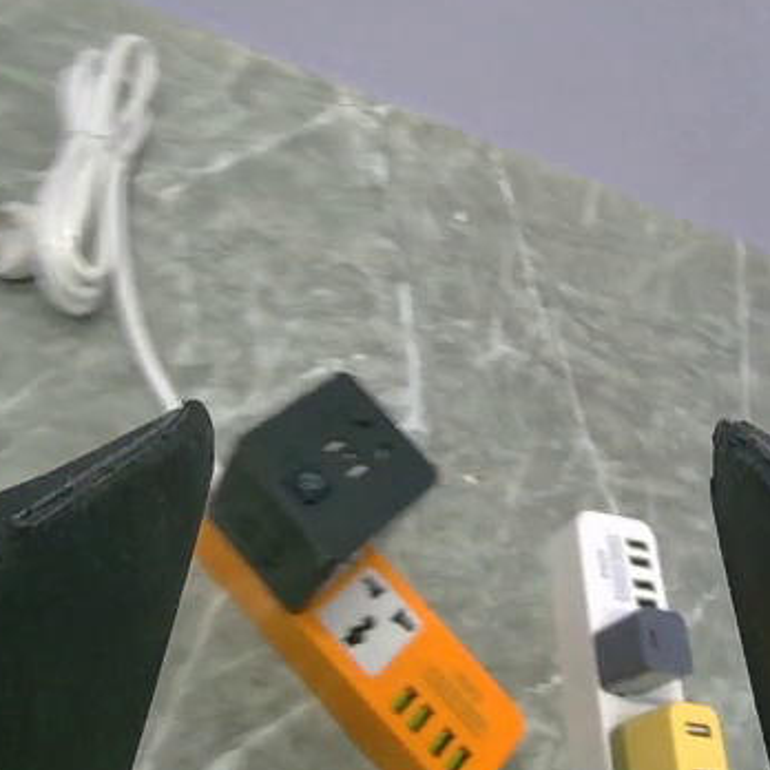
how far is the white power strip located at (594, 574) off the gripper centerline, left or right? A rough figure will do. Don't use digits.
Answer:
Five centimetres right.
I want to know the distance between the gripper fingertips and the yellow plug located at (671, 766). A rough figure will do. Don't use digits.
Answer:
Twenty-five centimetres.
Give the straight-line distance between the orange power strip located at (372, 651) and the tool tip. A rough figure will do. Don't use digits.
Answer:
Twenty-three centimetres.
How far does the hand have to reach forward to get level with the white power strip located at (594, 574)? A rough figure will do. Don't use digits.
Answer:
Ten centimetres.
